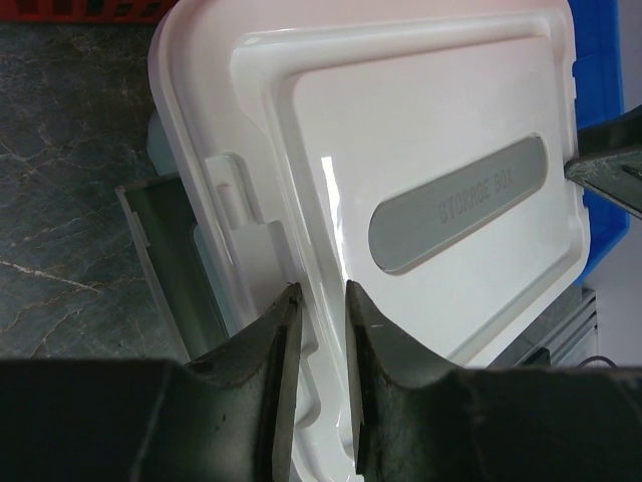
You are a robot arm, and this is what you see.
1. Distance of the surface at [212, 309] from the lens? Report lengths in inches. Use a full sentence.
In this image, the depth of the surface at [212, 309] is roughly 6.6 in.
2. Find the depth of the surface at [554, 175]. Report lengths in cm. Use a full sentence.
Along the camera's viewing axis, the surface at [554, 175] is 26.8 cm out.
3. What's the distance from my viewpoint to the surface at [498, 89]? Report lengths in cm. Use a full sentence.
The distance between the lens and the surface at [498, 89] is 22.0 cm.
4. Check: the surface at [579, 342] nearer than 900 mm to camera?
yes
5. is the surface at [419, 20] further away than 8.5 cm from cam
yes
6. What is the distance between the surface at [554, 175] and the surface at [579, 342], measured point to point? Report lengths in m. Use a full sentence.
The 3D distance between the surface at [554, 175] and the surface at [579, 342] comes to 0.582 m.
